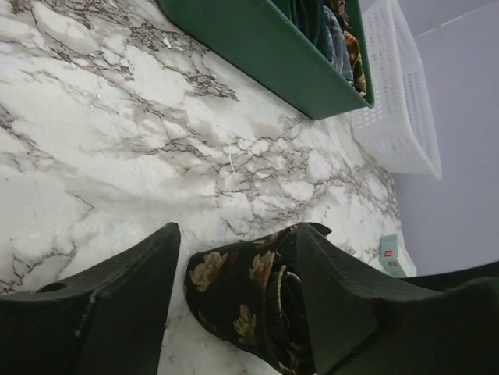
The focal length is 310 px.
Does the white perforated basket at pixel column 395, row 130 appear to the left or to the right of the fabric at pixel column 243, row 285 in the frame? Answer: right
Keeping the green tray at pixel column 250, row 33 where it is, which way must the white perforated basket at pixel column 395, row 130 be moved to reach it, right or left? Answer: left
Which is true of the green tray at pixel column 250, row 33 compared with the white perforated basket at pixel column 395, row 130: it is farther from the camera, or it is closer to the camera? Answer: closer
